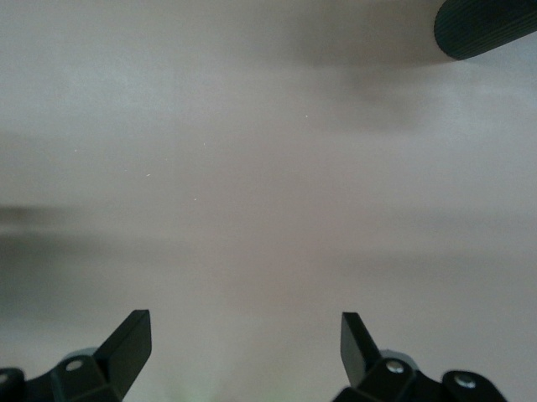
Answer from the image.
Along the approach direction, how far is the dark ribbed cylinder at (471,27) past the fingertips?
25.1 cm along the approach axis.

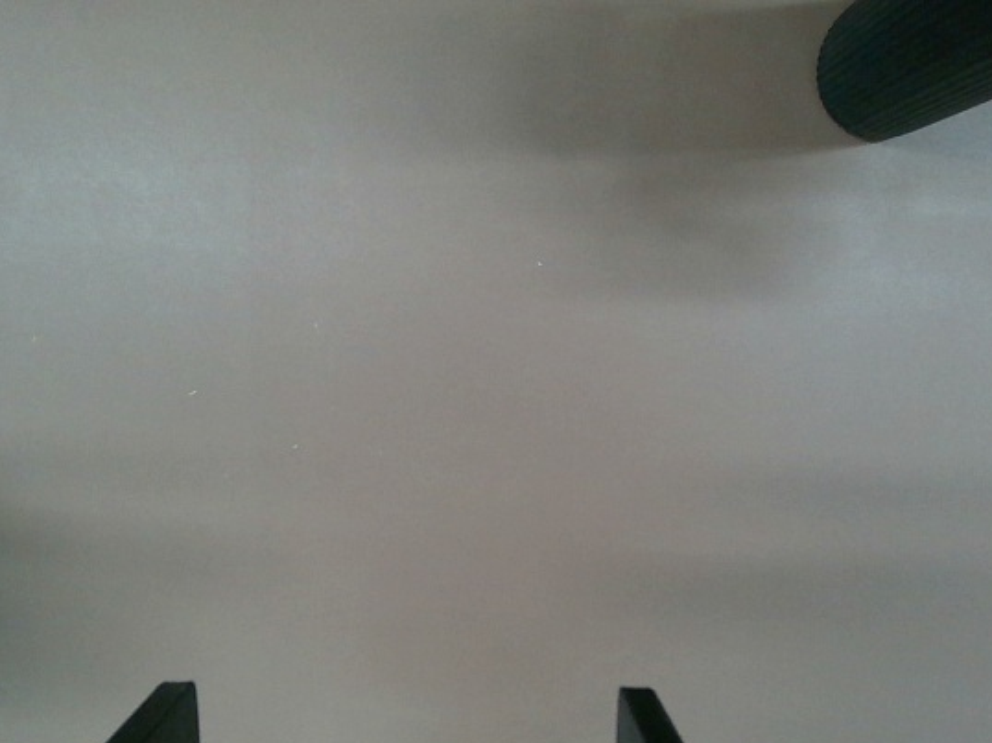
Along the approach direction, how far is the black ribbed cylinder at (906,65) past the fingertips?
24.2 cm along the approach axis.

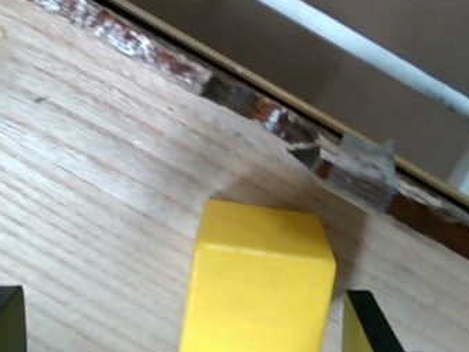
Along the approach direction, how far is the yellow block at (263,271) past the fingertips?
2.3 cm along the approach axis.

